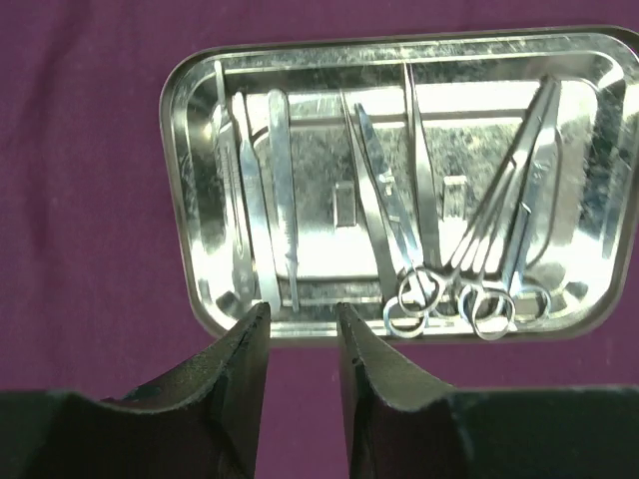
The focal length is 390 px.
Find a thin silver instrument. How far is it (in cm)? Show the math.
Pixel: (254, 190)
Edge pixels: (237, 93), (273, 313)
Apparent span = sqrt((273 - 237)^2 + (313 - 93)^2) = 223 px
Physical span ≈ 12.7 cm
Depth = focal length * physical span / apparent span = 390 * 12.7 / 223 = 22.2 cm
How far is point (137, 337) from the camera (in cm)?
25.0
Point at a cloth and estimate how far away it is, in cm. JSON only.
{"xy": [96, 316], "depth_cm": 24.7}
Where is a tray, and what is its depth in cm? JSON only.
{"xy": [477, 79], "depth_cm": 19.5}
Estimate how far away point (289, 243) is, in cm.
22.5
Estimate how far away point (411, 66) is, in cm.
19.4
